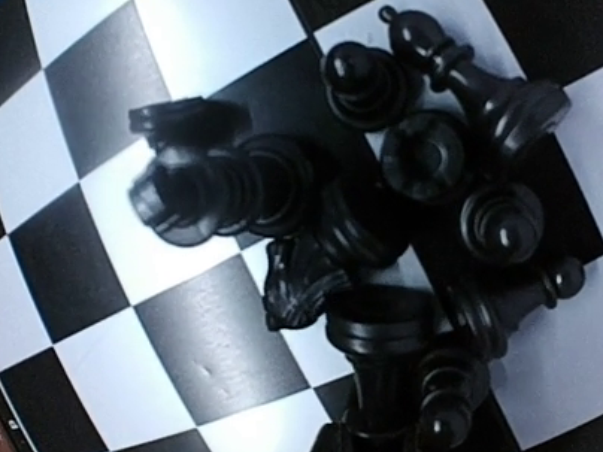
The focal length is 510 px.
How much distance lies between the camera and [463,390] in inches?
3.12

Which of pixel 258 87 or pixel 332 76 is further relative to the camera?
pixel 258 87

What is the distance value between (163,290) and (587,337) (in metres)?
0.09

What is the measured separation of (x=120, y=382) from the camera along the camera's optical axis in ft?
0.38

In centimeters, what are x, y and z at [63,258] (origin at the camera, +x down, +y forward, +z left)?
(0.9, 11.7, 5.9)

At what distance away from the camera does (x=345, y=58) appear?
0.07m

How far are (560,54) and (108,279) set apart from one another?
108mm

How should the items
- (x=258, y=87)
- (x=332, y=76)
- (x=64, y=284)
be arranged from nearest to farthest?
1. (x=332, y=76)
2. (x=258, y=87)
3. (x=64, y=284)

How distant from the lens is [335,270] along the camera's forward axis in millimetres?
88

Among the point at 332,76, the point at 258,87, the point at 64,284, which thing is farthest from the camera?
the point at 64,284

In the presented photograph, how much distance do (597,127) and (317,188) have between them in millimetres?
54

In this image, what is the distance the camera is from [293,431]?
10.4 cm

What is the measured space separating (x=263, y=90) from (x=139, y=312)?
5.7 cm

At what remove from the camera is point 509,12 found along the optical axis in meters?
0.08

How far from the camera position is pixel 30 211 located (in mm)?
119

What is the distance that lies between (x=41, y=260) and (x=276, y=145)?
73 mm

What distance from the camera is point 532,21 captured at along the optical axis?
0.08 metres

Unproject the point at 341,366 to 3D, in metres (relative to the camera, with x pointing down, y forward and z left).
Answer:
(0.028, 0.100, -0.007)

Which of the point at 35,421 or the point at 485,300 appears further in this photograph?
the point at 35,421

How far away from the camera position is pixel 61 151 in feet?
0.37

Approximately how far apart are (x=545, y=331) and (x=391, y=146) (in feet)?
0.15

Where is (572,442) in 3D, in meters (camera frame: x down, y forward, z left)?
(0.046, 0.088, -0.054)

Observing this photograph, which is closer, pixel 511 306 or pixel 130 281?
pixel 511 306
